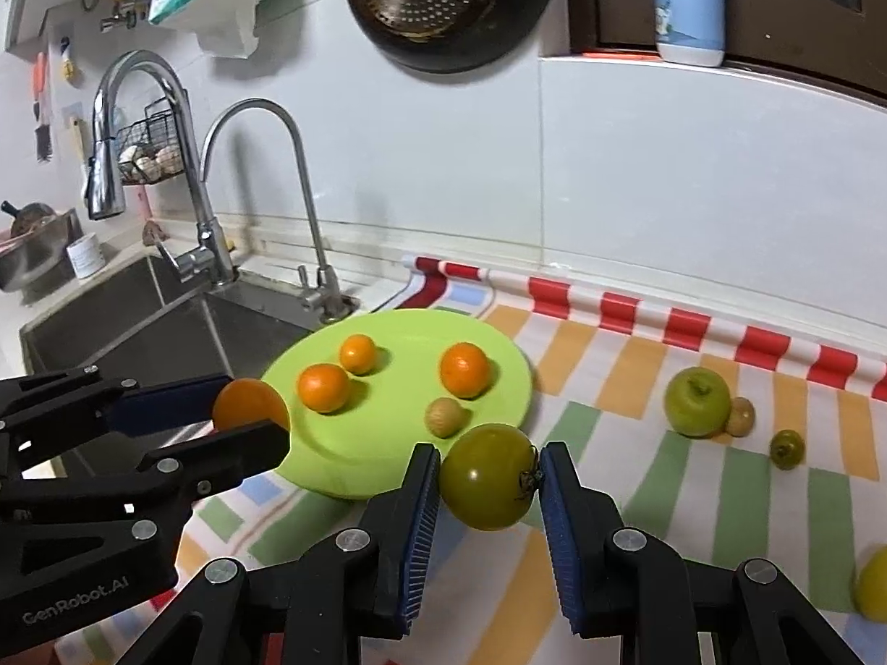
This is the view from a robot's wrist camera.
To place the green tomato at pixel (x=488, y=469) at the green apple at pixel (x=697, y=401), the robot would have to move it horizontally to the right in the image.
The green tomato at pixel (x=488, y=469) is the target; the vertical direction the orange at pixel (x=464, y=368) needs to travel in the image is down.
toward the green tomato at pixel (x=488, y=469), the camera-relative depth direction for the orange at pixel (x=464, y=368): closer
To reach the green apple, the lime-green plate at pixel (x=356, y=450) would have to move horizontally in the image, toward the right.
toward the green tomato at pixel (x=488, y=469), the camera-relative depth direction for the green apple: closer
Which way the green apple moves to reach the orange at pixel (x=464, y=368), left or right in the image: left.
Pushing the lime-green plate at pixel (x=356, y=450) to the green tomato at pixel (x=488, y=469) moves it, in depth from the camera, closer
